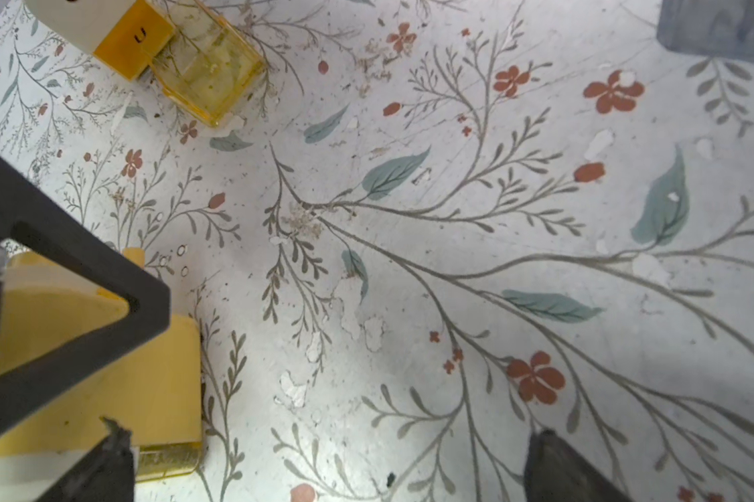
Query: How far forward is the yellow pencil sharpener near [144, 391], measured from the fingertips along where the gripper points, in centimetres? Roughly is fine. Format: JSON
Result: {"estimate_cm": 6}
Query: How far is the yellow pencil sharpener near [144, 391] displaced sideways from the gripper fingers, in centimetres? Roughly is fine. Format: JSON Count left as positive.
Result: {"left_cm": 7}
